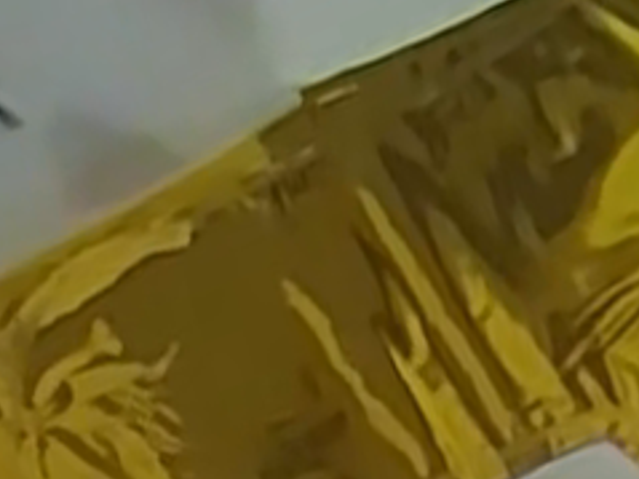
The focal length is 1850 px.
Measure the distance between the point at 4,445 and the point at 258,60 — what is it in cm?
15.9

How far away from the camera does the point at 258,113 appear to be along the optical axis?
1.788ft

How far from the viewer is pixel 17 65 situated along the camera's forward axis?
0.553 metres

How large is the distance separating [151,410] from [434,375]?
0.259 ft

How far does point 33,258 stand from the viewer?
1.637ft

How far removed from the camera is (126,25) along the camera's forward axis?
56.7cm

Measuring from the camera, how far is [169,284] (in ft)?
1.637

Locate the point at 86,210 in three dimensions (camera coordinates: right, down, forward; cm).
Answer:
(-6.5, -0.8, 51.3)

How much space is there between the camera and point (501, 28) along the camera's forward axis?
609 mm

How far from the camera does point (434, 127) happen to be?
0.561 meters

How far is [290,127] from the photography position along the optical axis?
54.7 centimetres

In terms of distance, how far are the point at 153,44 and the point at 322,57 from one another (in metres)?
0.056

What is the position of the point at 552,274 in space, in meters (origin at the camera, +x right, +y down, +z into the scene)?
(0.064, 0.009, 0.522)

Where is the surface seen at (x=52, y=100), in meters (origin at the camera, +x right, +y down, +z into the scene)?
(-0.079, -0.041, 0.541)

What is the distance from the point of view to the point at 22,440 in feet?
1.518
